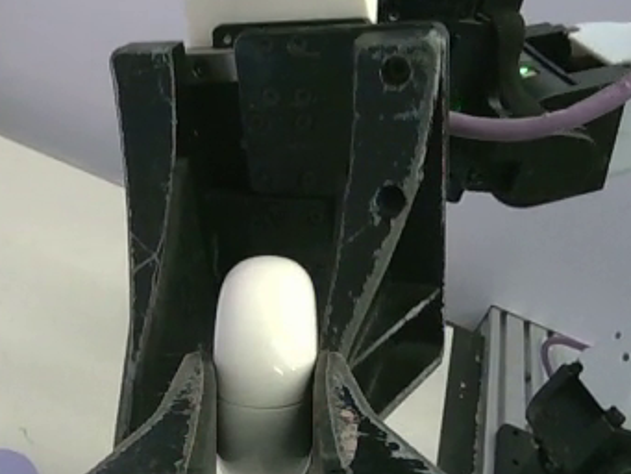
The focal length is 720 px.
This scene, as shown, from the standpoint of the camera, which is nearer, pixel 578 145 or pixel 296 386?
pixel 296 386

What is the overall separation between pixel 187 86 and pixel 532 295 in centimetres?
71.4

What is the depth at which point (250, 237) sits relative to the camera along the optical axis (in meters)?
0.235

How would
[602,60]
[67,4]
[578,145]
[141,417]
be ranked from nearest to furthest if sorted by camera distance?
[141,417] → [578,145] → [602,60] → [67,4]

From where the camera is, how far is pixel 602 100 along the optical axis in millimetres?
289

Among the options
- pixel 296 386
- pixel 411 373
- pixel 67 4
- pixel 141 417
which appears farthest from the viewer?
pixel 67 4

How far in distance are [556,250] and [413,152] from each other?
0.688 meters

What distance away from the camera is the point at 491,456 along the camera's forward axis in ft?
2.118

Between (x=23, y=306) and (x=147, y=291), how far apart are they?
1.534ft

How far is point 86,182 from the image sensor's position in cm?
81.5

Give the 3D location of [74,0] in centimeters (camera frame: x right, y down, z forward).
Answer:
(-27.4, -26.7, 81.8)

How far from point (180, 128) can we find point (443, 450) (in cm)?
51.6

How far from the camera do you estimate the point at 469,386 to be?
0.743 metres

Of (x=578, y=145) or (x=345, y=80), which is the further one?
(x=578, y=145)

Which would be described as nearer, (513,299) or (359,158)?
(359,158)

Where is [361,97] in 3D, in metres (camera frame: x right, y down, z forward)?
(0.012, -0.036, 0.190)

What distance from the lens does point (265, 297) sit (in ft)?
0.456

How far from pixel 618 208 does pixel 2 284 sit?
0.630 meters

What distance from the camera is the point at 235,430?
0.134 m

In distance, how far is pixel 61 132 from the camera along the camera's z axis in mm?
899

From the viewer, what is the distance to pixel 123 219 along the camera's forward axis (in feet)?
2.552

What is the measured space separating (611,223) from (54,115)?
0.667m

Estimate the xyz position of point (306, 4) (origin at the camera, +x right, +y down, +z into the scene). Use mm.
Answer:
(-3, -68, 214)
